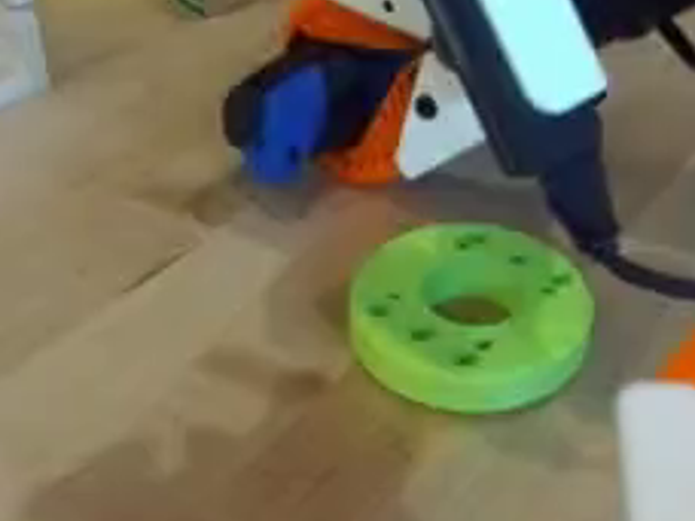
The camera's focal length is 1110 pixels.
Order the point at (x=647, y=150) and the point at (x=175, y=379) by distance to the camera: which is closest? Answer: the point at (x=175, y=379)
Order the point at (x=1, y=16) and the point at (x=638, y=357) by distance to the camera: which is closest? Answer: the point at (x=638, y=357)
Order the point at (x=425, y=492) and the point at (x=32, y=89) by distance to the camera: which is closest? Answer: the point at (x=425, y=492)
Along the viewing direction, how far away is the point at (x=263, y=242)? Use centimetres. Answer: ~45.9 cm
